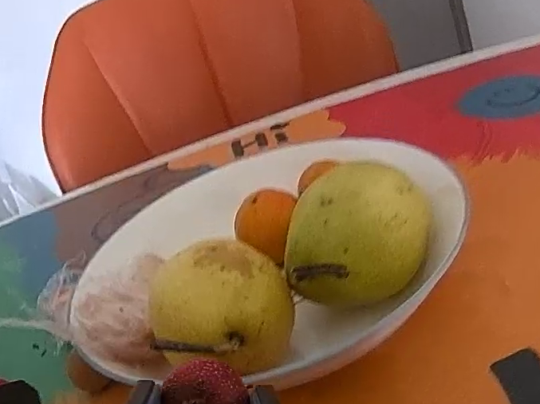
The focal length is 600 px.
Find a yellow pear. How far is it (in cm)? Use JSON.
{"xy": [220, 298], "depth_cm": 21.4}
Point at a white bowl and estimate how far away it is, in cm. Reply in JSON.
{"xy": [198, 212], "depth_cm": 36.4}
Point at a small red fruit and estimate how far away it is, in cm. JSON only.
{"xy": [202, 395], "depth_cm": 12.6}
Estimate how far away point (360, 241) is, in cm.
23.2
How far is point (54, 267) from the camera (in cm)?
44.9
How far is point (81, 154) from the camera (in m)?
0.764
